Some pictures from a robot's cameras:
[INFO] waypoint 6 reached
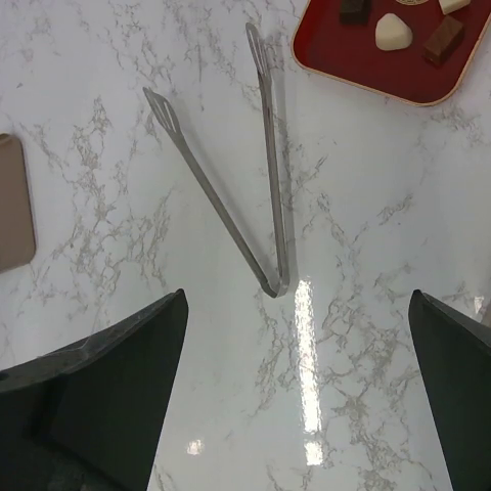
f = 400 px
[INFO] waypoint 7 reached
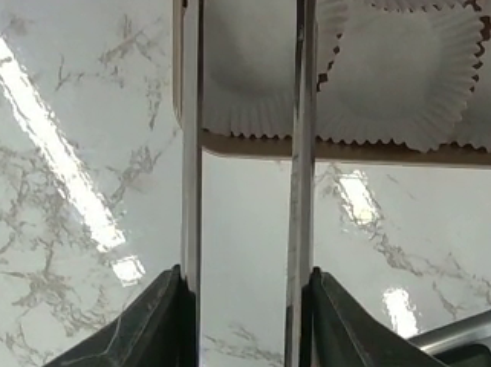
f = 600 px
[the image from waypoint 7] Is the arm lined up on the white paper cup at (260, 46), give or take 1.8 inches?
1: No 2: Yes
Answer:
2
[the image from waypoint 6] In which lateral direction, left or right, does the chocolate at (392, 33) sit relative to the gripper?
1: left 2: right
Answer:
2
